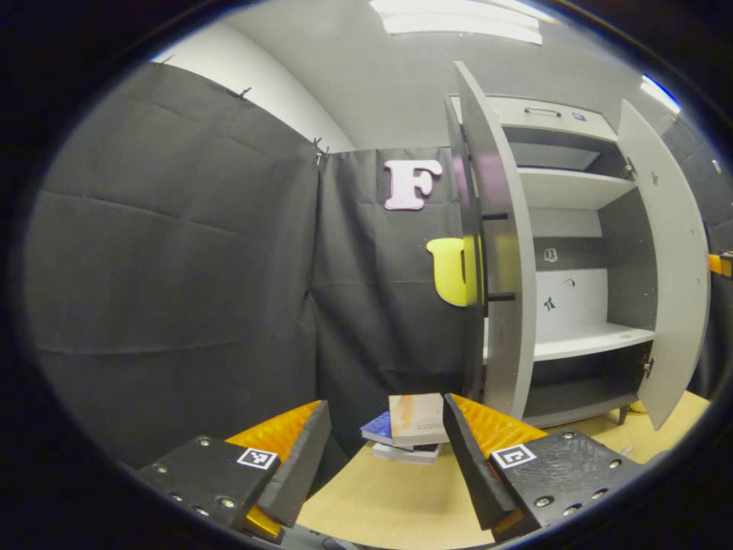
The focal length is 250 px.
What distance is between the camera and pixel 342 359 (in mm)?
1025

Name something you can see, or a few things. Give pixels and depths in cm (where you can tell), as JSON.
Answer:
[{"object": "grey cabinet", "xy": [577, 190], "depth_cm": 44.8}, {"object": "table", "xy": [379, 505]}]

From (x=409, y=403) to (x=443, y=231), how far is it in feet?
2.56

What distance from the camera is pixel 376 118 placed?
218.9cm

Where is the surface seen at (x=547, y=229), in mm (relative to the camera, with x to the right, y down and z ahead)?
(584, -172, 624)

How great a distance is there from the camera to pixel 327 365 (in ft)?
3.39

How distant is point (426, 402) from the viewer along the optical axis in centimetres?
63.3

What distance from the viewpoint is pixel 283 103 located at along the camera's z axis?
1340 mm

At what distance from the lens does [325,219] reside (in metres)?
1.13

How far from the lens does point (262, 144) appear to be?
2.699ft

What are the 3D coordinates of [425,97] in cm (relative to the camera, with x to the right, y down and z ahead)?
(54.7, -199.2, 174.3)

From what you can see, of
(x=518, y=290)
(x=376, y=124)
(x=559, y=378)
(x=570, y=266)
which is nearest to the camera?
(x=518, y=290)

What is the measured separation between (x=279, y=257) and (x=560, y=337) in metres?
1.08

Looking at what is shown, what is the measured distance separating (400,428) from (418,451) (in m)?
0.08

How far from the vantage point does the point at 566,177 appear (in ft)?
1.32

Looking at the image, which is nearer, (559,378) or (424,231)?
(559,378)

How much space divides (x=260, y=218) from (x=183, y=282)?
1.357ft

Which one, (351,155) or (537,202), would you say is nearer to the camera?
(537,202)
